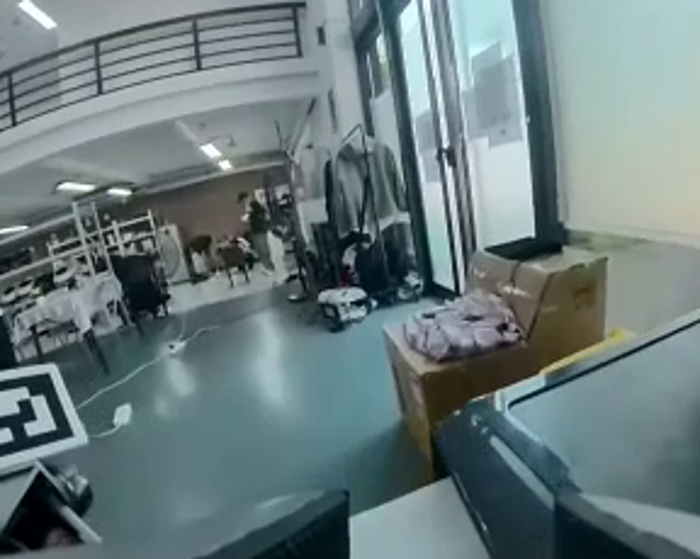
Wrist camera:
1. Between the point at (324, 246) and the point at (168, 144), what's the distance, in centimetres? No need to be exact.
It comes to 321 centimetres.
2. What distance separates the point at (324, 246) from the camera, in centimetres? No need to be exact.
I'd say 365 centimetres.
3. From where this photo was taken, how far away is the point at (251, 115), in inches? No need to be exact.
The depth is 198 inches.
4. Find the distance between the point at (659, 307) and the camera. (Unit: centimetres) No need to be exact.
Looks like 101 centimetres.
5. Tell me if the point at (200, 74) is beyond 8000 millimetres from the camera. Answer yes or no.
No.
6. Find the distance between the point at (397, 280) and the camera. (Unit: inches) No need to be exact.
Approximately 123 inches.
